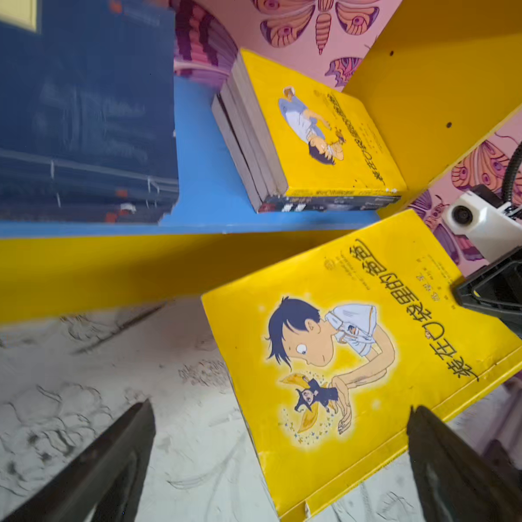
Operator: To reach the book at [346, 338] from the image centre, should the gripper move away from or towards the image's right edge?
Robot: towards
Operator: From the camera's view, which side of the gripper is the book on, left or right?
Robot: right
